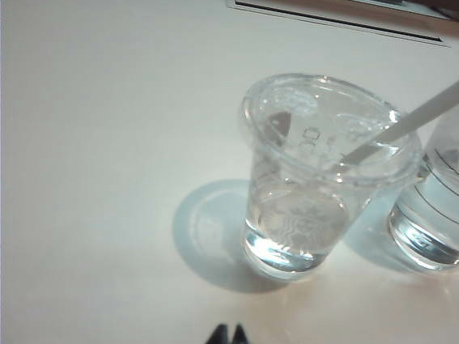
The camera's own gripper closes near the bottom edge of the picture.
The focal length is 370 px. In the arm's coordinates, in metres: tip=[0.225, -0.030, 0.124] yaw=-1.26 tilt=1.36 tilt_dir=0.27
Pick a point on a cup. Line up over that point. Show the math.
Cup: pixel (316, 158)
Spot straight below the gripper: below the image
Error right in the image ≈ 0.041 m
Error up in the image ≈ 0.121 m
Image right, in the arm's axes = (cos(yaw), sin(yaw)) = (cos(-1.26), sin(-1.26)) = (0.306, -0.952)
Image up, in the arm's axes = (-sin(yaw), cos(yaw)) = (0.952, 0.306)
Move = error right * image right + error up * image up = 0.041 * (0.306, -0.952) + 0.121 * (0.952, 0.306) = (0.128, -0.002) m
Target = tip + move = (0.225, -0.030) + (0.128, -0.002) = (0.353, -0.032) m
Length of the move = sqrt(0.128^2 + (-0.002)^2) = 0.128 m
Lined up before moving (within 0.02 m)? 0.128 >= 0.02, so no
